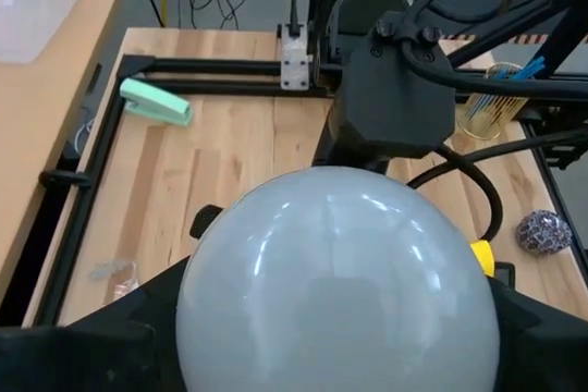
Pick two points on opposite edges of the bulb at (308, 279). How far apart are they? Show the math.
Physical span ≈ 6.2 cm
Opposite edges: (183, 279), (485, 279)
Span in pixels = 485 - 183 = 302 px
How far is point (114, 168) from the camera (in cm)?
51.2
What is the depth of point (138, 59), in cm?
57.1
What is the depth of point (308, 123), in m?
0.56
